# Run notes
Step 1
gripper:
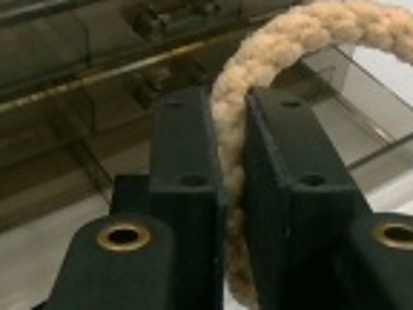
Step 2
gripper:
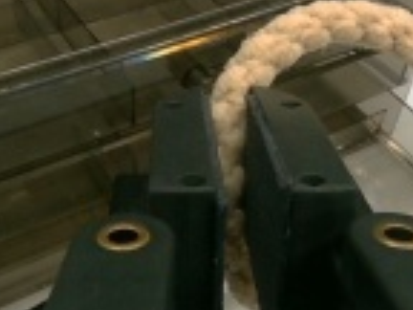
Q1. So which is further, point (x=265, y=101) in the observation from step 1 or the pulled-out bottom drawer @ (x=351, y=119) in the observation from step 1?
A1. the pulled-out bottom drawer @ (x=351, y=119) in the observation from step 1

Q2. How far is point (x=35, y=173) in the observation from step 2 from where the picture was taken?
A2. 21.0cm

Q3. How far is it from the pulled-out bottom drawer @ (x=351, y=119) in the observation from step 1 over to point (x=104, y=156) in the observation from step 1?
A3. 14.1cm

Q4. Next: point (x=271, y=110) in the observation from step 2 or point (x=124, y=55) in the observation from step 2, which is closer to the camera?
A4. point (x=271, y=110) in the observation from step 2

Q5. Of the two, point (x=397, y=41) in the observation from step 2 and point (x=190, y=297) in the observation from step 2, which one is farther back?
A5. point (x=397, y=41) in the observation from step 2

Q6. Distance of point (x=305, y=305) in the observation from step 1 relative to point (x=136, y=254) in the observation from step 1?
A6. 2.7cm

